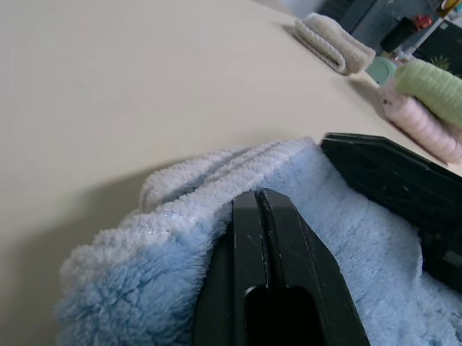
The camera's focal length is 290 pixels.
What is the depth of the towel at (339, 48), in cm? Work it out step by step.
True size ~ 12.4 cm
Endpoints: (302, 20), (364, 68)
Size in pixels = sqrt((364 - 302)**2 + (68 - 20)**2) = 78 px
Distance from the camera = focal length * true size / size in pixels = 290 * 12.4 / 78 = 46.1 cm
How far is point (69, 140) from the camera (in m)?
0.104
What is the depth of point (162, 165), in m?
0.115
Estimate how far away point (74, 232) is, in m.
0.081
